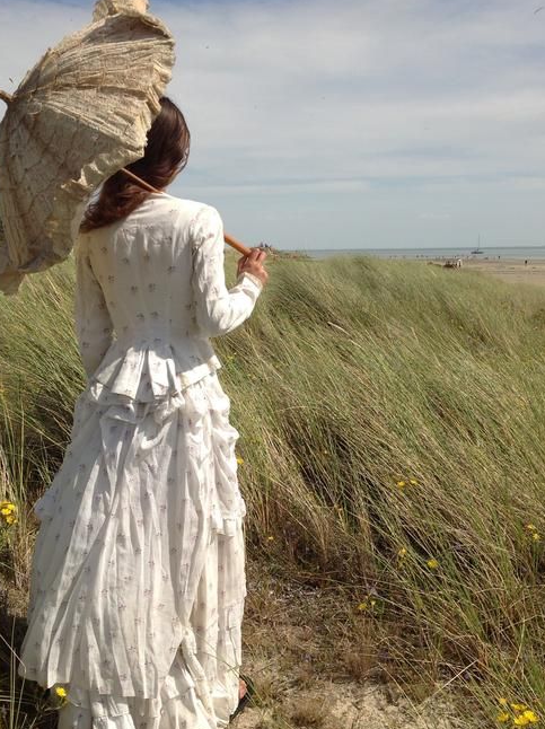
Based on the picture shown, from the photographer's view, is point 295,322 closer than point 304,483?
No

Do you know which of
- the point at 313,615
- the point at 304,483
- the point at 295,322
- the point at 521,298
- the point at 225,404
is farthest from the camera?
the point at 521,298

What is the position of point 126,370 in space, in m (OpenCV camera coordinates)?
(-0.42, 0.02, 1.96)

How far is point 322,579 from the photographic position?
2972 mm

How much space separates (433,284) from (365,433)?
5506mm

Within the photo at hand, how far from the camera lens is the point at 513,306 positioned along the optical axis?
9.27 meters

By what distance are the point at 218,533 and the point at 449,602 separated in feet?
3.17

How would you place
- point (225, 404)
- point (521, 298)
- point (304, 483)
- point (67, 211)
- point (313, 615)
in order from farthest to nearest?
point (521, 298), point (304, 483), point (313, 615), point (225, 404), point (67, 211)

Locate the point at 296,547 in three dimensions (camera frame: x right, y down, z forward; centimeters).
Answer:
(11, 86, 318)

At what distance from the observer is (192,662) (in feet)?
6.63

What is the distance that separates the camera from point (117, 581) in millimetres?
1910

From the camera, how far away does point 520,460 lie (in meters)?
3.06

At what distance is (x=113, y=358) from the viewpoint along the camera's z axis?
2.05 m

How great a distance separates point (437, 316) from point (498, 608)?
519 centimetres

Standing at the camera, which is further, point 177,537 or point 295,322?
point 295,322

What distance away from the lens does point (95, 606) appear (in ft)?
6.22

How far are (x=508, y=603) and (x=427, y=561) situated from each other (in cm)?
35

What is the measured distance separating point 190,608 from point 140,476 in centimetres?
42

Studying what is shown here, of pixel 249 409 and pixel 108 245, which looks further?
pixel 249 409

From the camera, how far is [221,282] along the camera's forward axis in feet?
6.47

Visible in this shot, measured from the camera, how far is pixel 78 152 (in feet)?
5.77

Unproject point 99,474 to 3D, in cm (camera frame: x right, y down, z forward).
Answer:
(-50, 32, 196)

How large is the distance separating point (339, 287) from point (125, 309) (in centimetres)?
579
